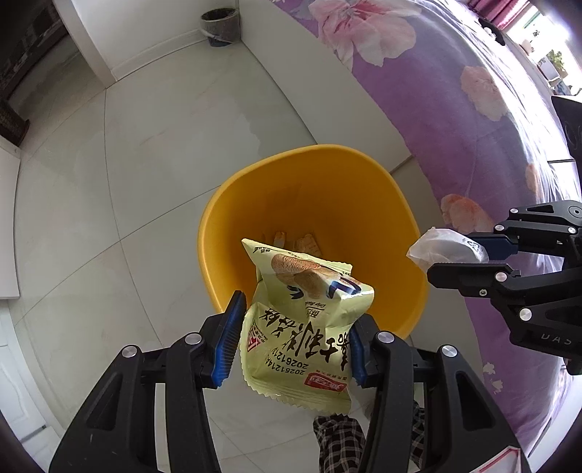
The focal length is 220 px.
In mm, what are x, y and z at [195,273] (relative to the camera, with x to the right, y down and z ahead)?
(-244, 87, 539)

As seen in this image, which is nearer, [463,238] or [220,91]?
[463,238]

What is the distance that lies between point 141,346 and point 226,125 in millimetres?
711

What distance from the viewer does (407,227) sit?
0.709 ft

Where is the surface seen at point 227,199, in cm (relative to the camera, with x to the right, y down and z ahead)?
(-6.1, -3.9, 20.8)

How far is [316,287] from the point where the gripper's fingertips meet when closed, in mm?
47

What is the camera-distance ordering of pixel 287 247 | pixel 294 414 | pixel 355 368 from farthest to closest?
pixel 294 414
pixel 287 247
pixel 355 368

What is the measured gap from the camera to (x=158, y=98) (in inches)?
23.49

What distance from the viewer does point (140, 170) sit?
1.824 ft

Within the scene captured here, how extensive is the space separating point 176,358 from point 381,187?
23.7 cm

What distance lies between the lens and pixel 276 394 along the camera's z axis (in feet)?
0.254

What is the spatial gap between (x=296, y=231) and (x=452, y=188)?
0.926 ft

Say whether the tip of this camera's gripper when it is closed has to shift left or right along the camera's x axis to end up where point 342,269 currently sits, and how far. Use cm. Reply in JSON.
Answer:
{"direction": "right", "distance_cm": 2.6}

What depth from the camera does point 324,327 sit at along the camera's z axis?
79 millimetres

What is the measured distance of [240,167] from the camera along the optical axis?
595mm

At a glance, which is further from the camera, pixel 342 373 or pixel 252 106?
pixel 252 106

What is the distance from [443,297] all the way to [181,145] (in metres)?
0.807

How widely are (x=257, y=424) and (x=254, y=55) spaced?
1.296 meters

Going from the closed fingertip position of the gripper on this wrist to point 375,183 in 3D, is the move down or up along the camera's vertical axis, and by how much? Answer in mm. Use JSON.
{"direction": "up", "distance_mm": 97}

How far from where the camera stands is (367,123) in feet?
1.280

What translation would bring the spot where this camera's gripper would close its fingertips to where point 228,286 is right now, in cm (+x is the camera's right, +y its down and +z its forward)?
(-6.6, 1.7, 10.3)

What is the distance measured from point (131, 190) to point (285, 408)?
78.7 cm

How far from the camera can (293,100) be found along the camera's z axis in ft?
2.012

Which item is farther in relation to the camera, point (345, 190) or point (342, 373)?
point (345, 190)

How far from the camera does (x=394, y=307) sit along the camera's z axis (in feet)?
0.755

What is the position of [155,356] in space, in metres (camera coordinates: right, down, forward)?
(-0.053, 0.045, 0.067)

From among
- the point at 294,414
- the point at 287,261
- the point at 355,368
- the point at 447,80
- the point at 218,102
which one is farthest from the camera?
the point at 218,102
